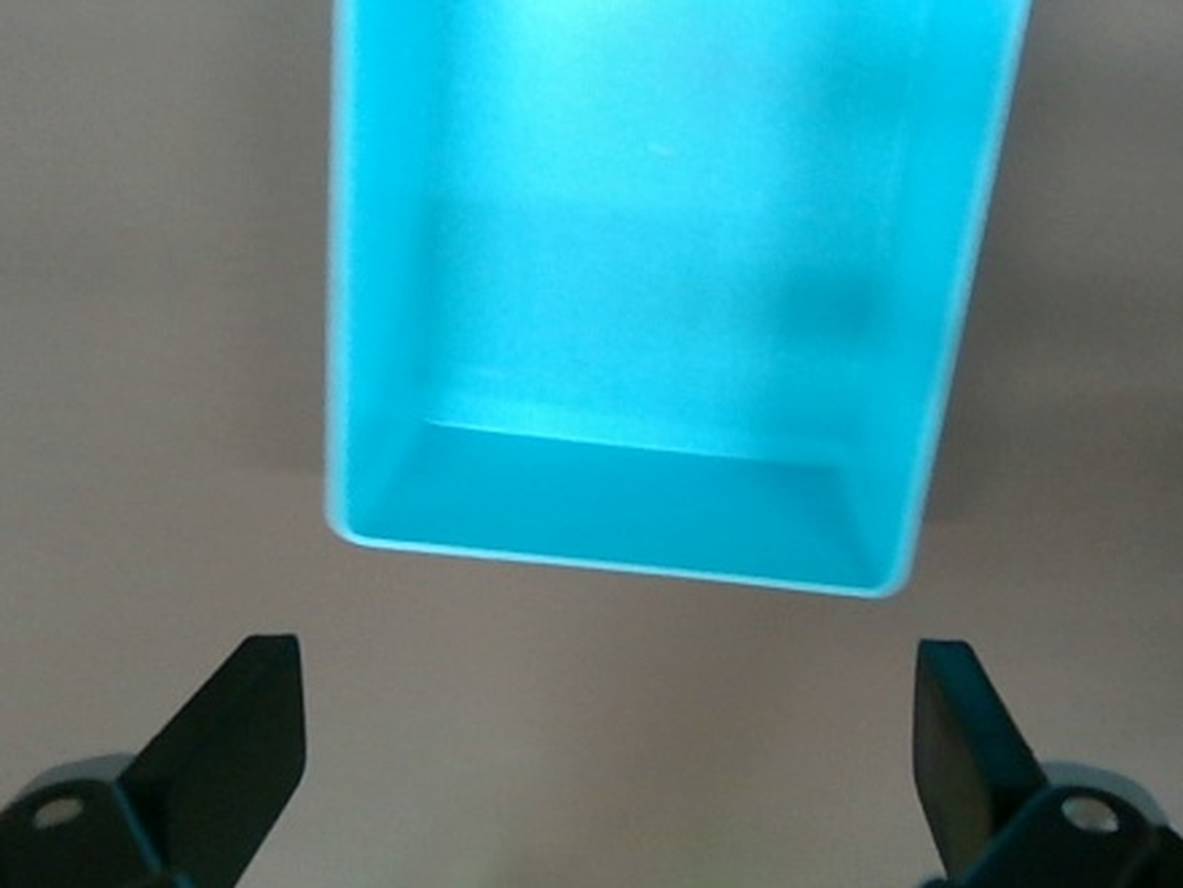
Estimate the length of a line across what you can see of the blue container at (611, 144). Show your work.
Physical span ≈ 24.2 cm
Endpoints: (335, 109), (987, 193)
Span in pixels = sqrt((987 - 335)^2 + (193 - 109)^2) = 657 px
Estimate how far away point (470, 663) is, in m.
0.573
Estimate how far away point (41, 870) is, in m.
0.096
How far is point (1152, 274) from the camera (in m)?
0.503
